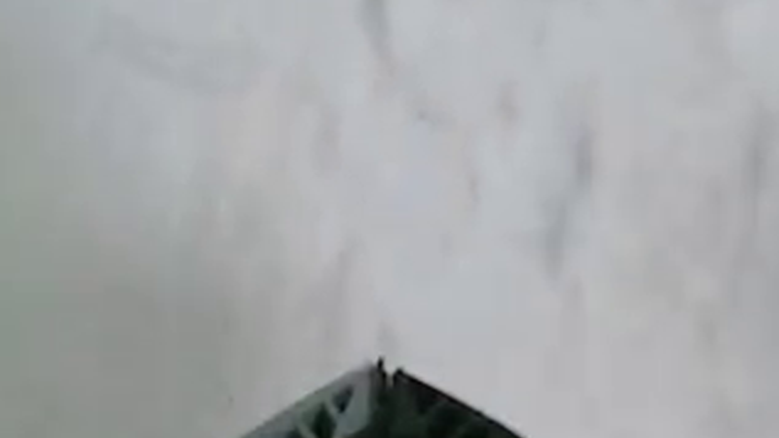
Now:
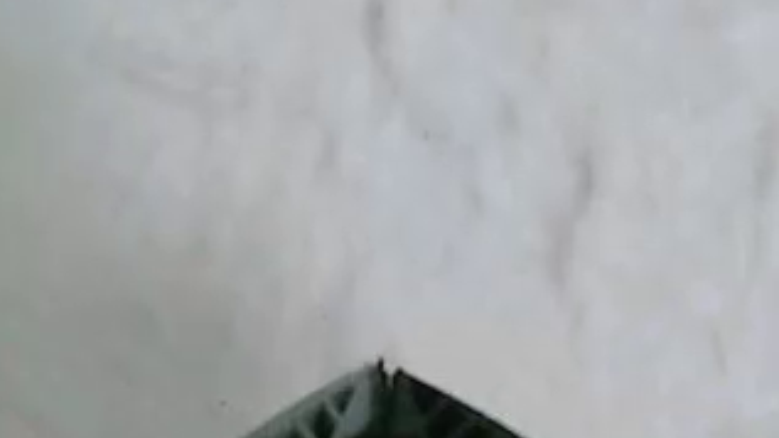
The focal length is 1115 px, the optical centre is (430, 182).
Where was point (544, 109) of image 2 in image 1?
[541, 96]
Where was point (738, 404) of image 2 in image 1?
[728, 389]
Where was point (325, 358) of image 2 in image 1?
[322, 340]
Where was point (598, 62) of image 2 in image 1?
[595, 50]
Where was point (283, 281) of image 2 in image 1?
[282, 264]
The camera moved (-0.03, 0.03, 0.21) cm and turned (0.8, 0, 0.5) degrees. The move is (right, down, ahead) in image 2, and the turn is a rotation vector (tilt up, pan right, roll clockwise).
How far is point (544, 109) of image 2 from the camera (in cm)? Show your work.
Same point in image 1: (541, 96)
Lens distortion: small
With the camera's turn undone = (541, 96) rotated by (-0.8, 0, -0.5) degrees = (540, 111)
Parallax in x = 540 − 544 = -4 px, too small to triangulate
Estimated depth ≈ 18.3 cm
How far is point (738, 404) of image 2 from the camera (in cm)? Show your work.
Same point in image 1: (728, 389)
Lens distortion: small
With the camera's turn undone = (728, 389) rotated by (-0.8, 0, -0.5) degrees = (731, 403)
Parallax in x = 731 − 738 = -7 px, too small to triangulate
Estimated depth ≈ 16.9 cm
